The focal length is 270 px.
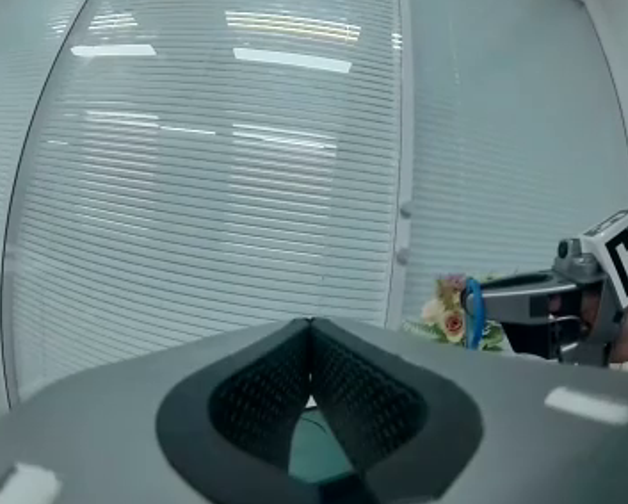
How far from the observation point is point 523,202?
65.6 cm

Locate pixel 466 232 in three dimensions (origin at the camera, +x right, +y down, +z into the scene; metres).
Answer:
(0.397, -0.038, 0.647)

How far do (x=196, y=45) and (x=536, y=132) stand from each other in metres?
1.07

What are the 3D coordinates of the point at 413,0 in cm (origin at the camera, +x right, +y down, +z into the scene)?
(33.3, -78.7, 59.3)

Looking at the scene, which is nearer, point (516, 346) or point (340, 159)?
point (516, 346)

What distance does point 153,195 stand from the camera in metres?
0.58

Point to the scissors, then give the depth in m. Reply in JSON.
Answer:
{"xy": [474, 310], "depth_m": 0.244}

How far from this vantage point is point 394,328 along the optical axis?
622 mm

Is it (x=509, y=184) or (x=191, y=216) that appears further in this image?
(x=509, y=184)

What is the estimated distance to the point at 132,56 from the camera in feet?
1.78

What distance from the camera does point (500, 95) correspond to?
0.63m

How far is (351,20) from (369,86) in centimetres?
23.4

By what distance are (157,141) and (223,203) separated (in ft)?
0.79

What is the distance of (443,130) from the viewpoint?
625 mm

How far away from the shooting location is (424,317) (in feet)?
1.37

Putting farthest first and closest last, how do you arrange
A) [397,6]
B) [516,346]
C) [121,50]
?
[397,6]
[121,50]
[516,346]

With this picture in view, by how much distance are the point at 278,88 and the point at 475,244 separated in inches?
25.88

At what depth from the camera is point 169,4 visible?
536 mm
